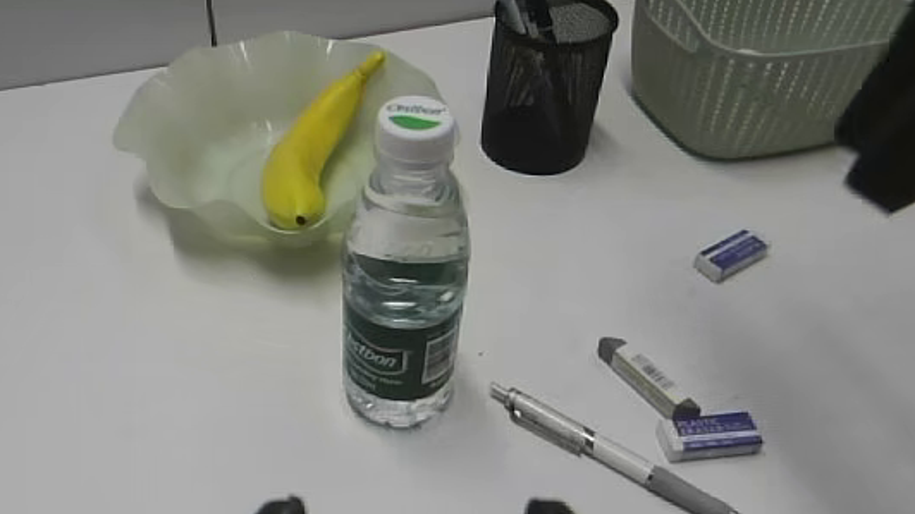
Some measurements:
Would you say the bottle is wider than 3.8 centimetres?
yes
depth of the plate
58.0 centimetres
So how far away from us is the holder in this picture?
54.7 centimetres
